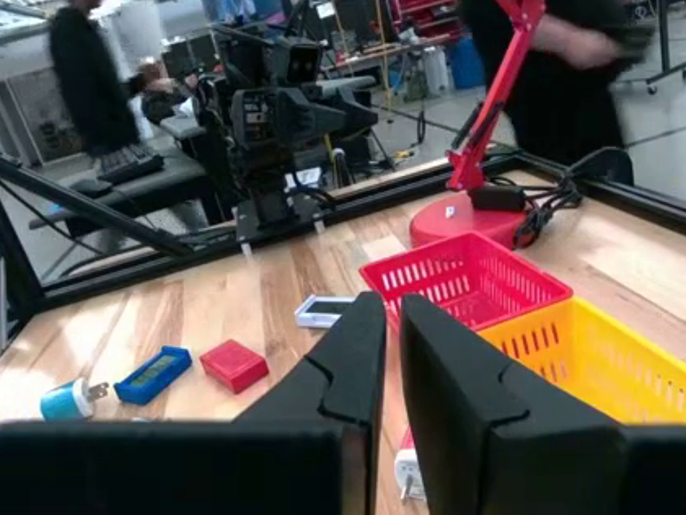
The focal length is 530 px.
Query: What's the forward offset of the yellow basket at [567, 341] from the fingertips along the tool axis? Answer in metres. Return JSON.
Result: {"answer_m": 0.194}
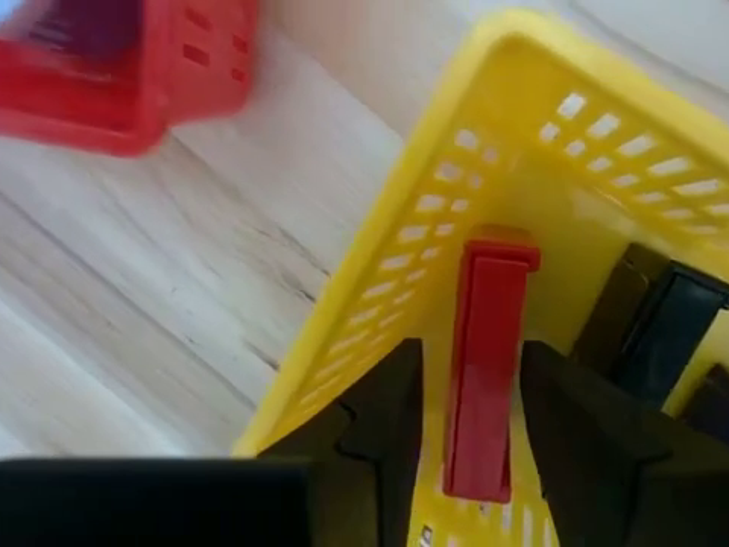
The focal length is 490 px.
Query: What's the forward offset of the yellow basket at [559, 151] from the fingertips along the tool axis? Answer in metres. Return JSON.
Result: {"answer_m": 0.030}
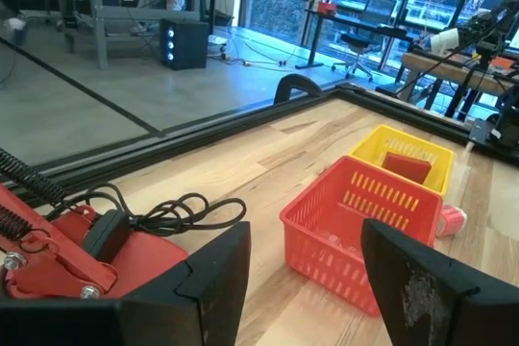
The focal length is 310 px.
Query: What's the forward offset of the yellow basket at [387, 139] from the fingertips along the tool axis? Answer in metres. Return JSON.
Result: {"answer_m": 0.369}
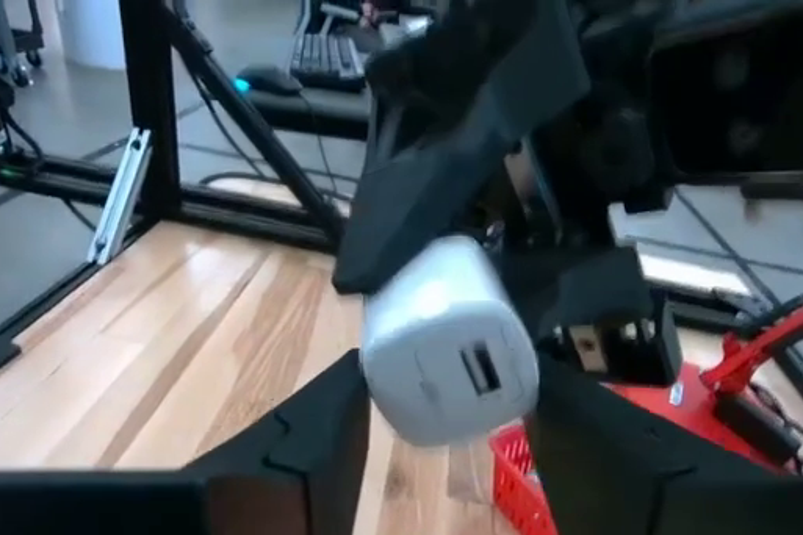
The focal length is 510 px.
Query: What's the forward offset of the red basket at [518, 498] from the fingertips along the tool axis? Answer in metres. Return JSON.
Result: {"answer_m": 0.168}
